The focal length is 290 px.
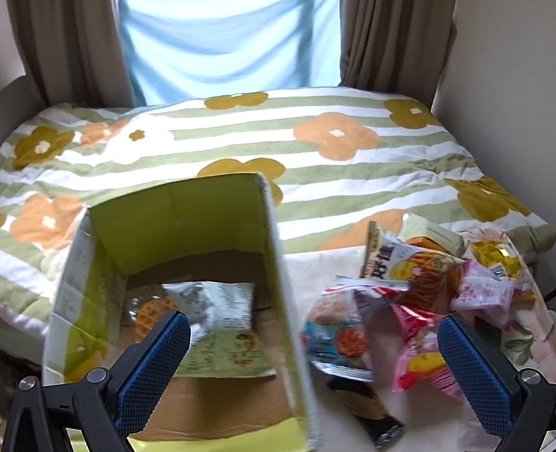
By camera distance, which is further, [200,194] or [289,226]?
[289,226]

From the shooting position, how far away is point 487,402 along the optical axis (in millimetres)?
57

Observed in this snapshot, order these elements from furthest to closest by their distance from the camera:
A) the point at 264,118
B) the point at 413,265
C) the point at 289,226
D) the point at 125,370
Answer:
1. the point at 264,118
2. the point at 289,226
3. the point at 413,265
4. the point at 125,370

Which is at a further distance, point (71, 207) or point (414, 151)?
point (414, 151)

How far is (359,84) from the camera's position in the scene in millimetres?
1242

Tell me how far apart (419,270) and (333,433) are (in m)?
0.21

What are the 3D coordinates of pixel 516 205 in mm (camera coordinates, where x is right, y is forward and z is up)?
(649, 607, 63)

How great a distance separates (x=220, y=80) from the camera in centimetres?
128.5

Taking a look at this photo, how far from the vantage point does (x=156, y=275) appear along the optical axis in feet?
1.27

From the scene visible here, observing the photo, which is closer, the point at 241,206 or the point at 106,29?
the point at 241,206

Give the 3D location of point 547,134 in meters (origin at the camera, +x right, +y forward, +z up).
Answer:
(0.812, 0.577, 0.295)

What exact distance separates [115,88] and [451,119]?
1603 mm

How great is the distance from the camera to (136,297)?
33.9 cm

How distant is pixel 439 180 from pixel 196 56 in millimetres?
1185

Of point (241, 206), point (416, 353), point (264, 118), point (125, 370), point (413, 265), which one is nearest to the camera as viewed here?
point (125, 370)

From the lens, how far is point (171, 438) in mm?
239

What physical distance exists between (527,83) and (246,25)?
3.892 ft

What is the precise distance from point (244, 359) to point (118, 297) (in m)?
0.21

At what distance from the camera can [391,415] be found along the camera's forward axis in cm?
24.9

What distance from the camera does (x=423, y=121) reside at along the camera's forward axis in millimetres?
1002

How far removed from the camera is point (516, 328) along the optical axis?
299 millimetres

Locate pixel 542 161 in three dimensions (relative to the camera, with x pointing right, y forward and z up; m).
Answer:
(0.817, 0.620, 0.214)

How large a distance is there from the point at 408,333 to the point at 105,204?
0.40 metres
